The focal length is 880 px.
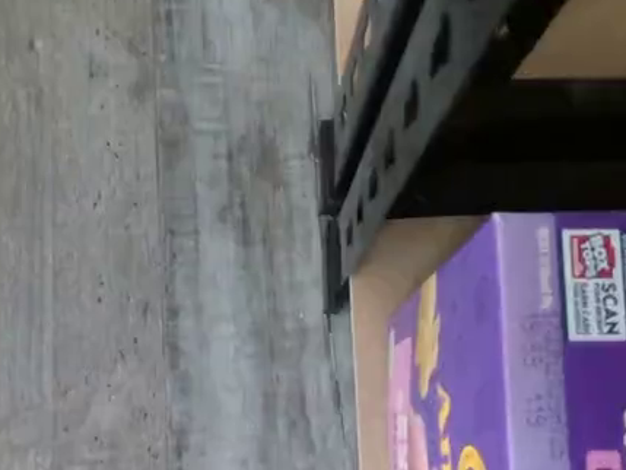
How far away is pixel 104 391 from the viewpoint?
0.444 m

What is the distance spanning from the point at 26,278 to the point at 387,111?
0.253 m

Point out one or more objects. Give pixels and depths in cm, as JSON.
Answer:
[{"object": "wood floor", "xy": [41, 264], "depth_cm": 45.8}]

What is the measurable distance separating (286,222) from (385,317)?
0.106 meters

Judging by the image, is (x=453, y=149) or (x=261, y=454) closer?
(x=453, y=149)

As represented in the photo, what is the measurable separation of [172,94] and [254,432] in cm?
18.9

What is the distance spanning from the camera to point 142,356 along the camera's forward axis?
0.451m

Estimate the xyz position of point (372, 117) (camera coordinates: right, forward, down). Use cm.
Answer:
(2.3, 33.8, -4.5)

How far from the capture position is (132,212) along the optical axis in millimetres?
469

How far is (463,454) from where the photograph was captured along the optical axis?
223 millimetres

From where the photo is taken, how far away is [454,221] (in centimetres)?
40.6

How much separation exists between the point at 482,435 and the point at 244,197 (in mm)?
291

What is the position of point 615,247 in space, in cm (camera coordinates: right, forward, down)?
(6.6, 19.5, 0.3)

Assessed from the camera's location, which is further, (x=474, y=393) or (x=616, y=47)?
(x=616, y=47)

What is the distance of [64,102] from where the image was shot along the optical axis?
0.480 metres

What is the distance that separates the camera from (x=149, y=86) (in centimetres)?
48.7

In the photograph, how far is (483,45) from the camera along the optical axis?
0.582 ft

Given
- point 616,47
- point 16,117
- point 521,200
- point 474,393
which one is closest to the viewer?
point 474,393
